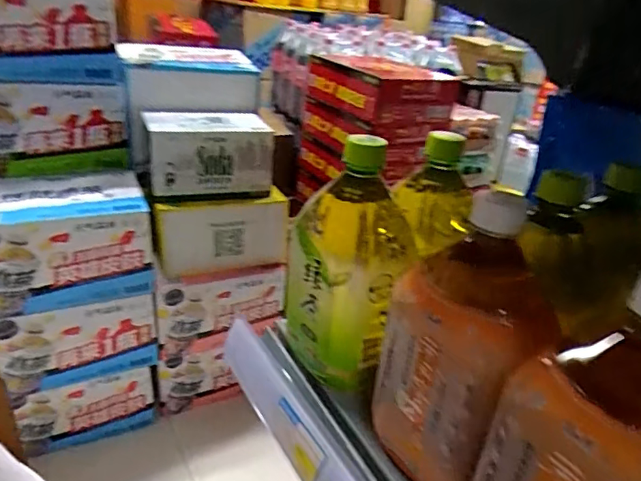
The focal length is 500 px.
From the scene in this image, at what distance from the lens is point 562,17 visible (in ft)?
1.470

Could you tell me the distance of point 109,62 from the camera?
1.234 metres

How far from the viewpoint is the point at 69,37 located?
1.161 metres

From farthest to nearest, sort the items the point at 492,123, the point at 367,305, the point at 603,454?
the point at 492,123 > the point at 367,305 > the point at 603,454

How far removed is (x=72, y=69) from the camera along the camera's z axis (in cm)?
118.5

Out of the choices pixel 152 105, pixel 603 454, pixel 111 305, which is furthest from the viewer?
pixel 152 105

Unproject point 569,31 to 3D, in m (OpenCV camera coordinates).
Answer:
(0.239, -0.201, 0.480)

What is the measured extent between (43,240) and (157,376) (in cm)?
50.4

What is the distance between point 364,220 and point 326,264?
0.245 feet

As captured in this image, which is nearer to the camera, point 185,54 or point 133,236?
point 133,236

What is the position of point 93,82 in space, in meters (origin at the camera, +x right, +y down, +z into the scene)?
(-0.525, -0.364, 1.218)

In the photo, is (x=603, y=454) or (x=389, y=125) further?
(x=389, y=125)

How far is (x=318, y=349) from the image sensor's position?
0.411 m

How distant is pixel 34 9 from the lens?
43.13 inches

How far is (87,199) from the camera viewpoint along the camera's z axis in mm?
1172

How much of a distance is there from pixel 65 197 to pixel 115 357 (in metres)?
0.426

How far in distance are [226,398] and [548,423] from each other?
1477 mm

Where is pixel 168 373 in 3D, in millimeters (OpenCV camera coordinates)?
(-427, 375, 1432)

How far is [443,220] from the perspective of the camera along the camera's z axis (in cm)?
47.5

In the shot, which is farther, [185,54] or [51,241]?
[185,54]

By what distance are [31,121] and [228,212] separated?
0.480 meters

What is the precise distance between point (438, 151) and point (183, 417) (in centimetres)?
131.6

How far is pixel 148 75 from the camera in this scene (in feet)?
4.233
